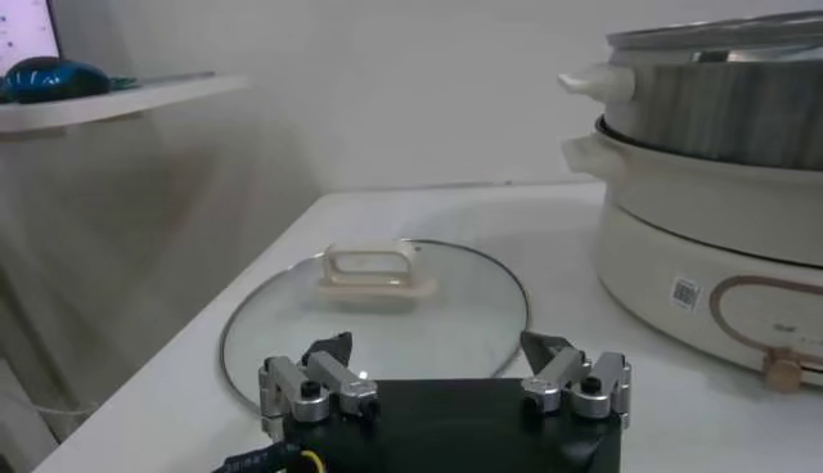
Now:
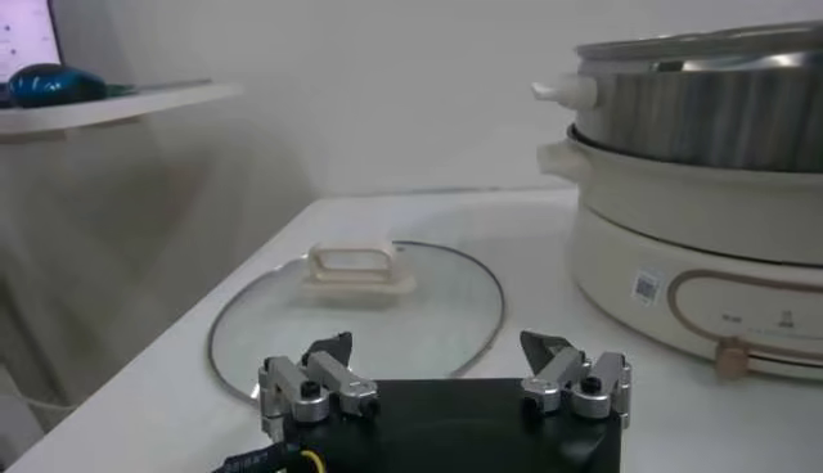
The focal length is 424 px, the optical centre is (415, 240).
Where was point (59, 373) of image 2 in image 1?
[64, 371]
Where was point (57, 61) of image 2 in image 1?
[55, 53]
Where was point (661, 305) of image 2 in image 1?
[703, 312]
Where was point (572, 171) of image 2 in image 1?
[604, 168]
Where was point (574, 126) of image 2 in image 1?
[603, 120]
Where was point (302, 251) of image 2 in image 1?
[315, 250]
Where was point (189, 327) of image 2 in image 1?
[201, 329]
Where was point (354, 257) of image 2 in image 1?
[369, 258]
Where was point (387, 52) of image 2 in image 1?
[398, 42]
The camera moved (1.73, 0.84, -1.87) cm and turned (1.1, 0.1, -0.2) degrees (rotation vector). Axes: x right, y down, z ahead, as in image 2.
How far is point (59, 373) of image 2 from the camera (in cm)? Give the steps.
In image 1: (64, 371)
Lens distortion: small
Corrected for the turn = (64, 371) rotated by (-1.1, -0.1, 0.2) degrees = (60, 379)
Shift in y = 379 - 373 = 6 px, too small to triangulate
Depth by eye ~ 105.1 cm
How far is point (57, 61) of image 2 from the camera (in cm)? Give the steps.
In image 1: (55, 53)
Lens distortion: small
Corrected for the turn = (55, 53) rotated by (-1.1, -0.1, 0.2) degrees = (57, 61)
Shift in x = 57 - 57 = 0 px, too small to triangulate
Depth by eye ~ 65.3 cm
